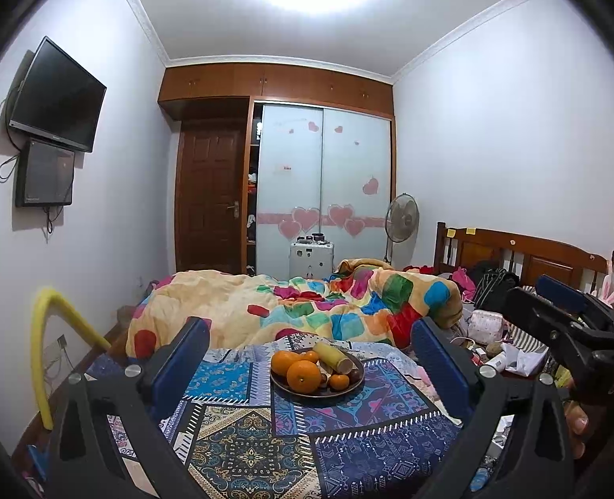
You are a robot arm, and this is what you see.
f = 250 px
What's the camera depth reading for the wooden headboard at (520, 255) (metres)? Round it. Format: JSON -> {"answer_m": 1.03}
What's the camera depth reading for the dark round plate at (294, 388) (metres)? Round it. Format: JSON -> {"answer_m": 0.39}
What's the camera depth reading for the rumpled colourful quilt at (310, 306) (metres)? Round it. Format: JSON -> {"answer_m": 0.96}
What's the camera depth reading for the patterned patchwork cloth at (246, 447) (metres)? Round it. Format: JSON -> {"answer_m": 0.27}
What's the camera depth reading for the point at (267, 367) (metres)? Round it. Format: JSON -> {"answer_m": 0.50}
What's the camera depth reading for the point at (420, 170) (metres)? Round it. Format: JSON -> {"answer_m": 2.00}
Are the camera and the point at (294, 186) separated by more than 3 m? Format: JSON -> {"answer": false}
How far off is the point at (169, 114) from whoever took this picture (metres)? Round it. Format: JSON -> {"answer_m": 2.21}
